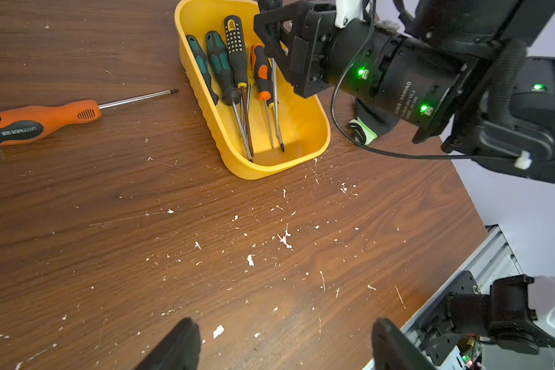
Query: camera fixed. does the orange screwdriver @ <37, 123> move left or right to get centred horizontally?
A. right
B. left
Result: A
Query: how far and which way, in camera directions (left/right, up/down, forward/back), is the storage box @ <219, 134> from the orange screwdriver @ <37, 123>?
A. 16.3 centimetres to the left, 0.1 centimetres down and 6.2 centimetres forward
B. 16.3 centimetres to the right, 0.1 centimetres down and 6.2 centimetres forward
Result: B
